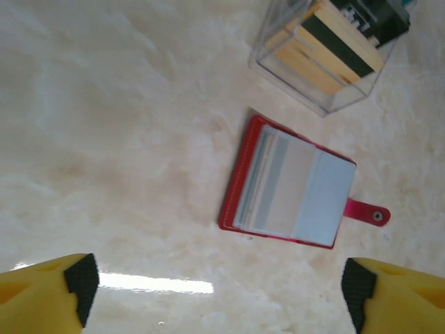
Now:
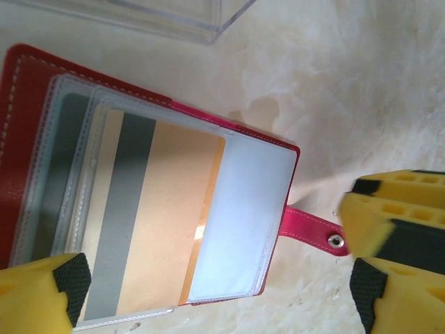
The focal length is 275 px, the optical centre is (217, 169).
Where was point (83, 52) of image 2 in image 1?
[280, 104]
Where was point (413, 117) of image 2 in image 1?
[426, 208]
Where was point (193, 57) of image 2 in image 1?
[314, 120]
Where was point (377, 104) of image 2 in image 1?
[399, 185]
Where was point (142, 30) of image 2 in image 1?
[300, 103]
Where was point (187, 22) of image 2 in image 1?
[316, 105]
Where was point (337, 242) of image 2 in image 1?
moved
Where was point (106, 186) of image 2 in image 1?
[272, 155]
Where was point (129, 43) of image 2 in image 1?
[294, 106]
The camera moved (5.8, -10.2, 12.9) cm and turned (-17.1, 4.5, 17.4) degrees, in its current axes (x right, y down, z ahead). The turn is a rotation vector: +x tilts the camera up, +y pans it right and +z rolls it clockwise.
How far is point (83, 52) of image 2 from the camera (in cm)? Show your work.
Same point in image 1: (280, 104)
Lens distortion: small
Corrected for the turn = (280, 104) rotated by (17.1, -4.5, -17.4) degrees = (226, -5)
Disparity in x = 226 - 83 = 143 px
Pixels from centre = 226 - 217 = 9 px
Depth = (focal length * move right - pixels from centre * move ahead) / disparity = (275 * 5.8 - 9 * 12.9) / 143 = (1595 - 116.1) / 143 = 1478.9 / 143 = 10.3 cm
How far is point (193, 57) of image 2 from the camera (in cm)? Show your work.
Same point in image 1: (314, 120)
Lens distortion: small
Corrected for the turn = (314, 120) rotated by (17.1, -4.5, -17.4) degrees = (267, 4)
Disparity in x = 267 - 193 = 74 px
Pixels from centre = 267 - 217 = 50 px
Depth = (focal length * move right - pixels from centre * move ahead) / disparity = (275 * 5.8 - 50 * 12.9) / 74 = (1595 - 645) / 74 = 950 / 74 = 12.8 cm
